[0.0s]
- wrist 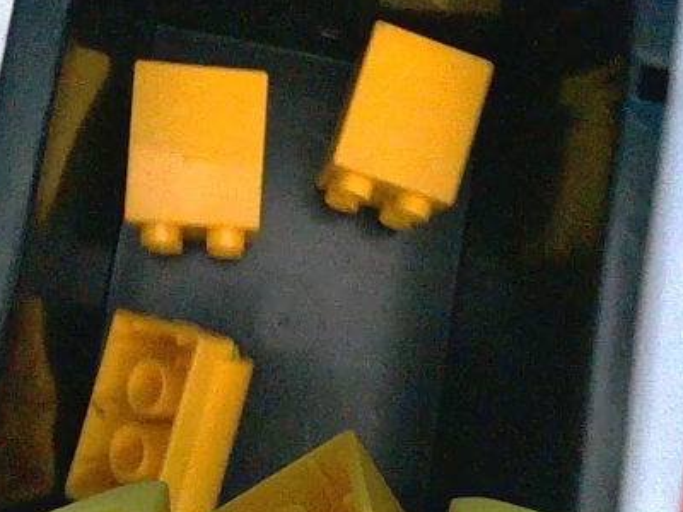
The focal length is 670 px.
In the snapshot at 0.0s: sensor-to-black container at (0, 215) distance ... 0.107 meters.
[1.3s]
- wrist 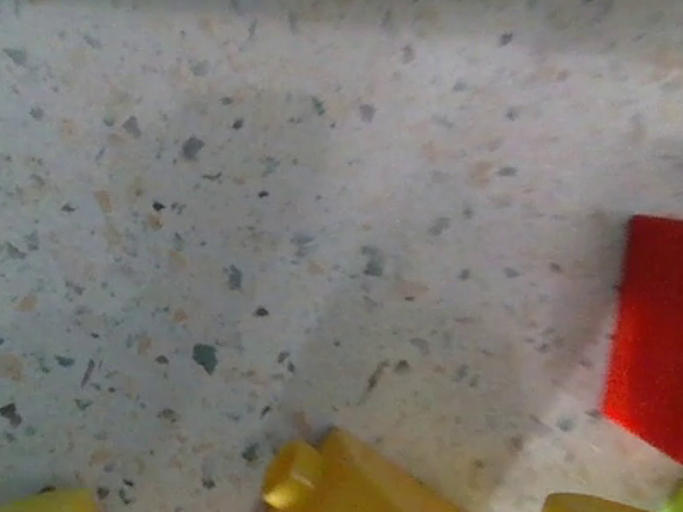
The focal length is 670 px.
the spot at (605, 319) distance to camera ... 0.102 meters.
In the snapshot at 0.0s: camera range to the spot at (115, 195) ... 0.169 meters.
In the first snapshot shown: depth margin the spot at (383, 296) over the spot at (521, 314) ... 0.040 meters.
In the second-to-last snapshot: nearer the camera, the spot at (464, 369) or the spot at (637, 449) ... The spot at (637, 449).
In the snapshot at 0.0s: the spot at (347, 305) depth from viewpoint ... 0.192 meters.
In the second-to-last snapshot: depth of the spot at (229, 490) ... 0.180 meters.
